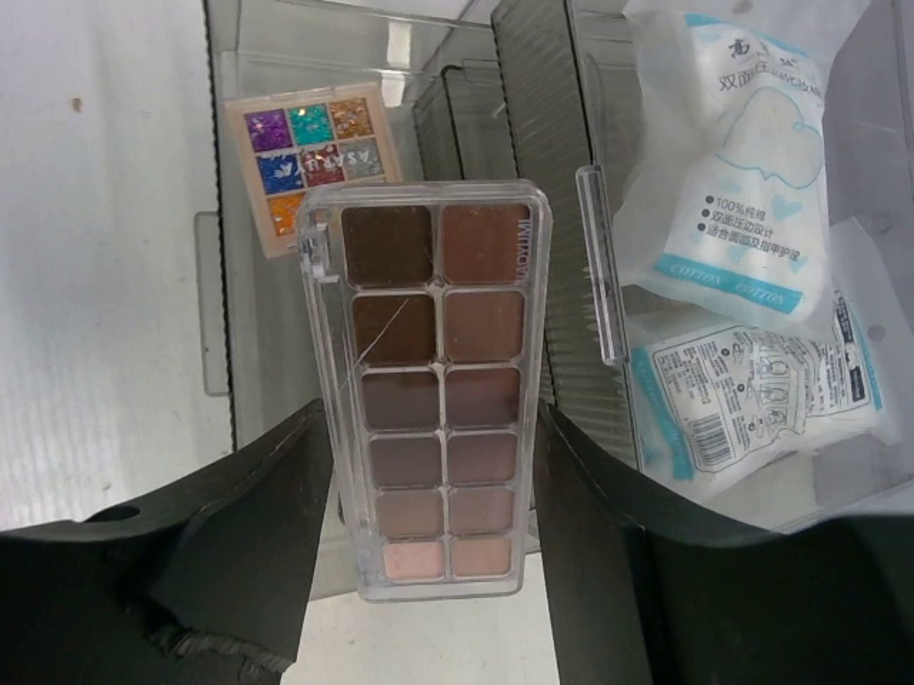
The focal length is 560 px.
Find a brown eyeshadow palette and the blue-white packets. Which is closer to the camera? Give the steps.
Brown eyeshadow palette: pixel (432, 387), depth ~ 13.1 cm
Blue-white packets: pixel (743, 143), depth ~ 21.1 cm
Depths: 13.1 < 21.1
Answer: brown eyeshadow palette
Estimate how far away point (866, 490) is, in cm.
24.4
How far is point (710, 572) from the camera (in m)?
0.046
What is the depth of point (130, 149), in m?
0.277
